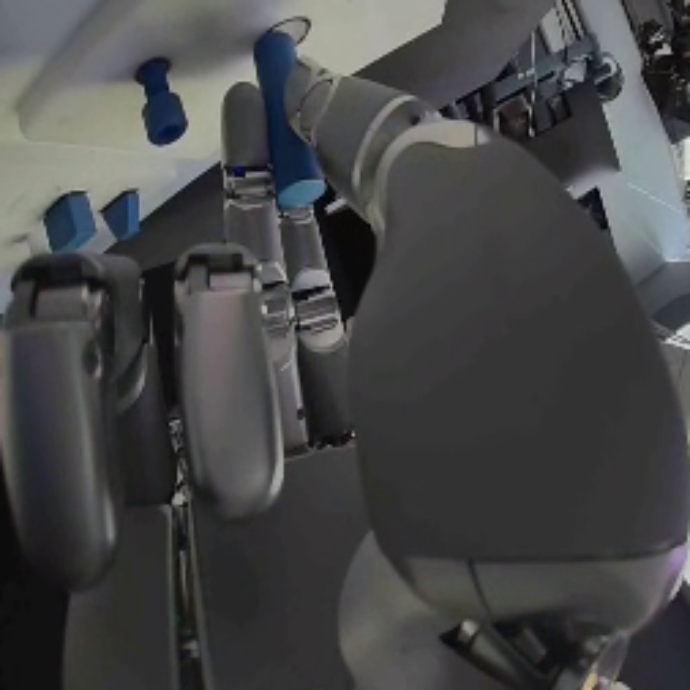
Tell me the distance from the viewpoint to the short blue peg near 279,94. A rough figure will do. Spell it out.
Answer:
ten centimetres
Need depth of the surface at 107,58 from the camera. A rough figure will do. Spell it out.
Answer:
eight centimetres
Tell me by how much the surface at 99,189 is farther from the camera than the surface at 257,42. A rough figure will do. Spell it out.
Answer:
four centimetres
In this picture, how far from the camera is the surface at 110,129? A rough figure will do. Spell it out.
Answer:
eleven centimetres
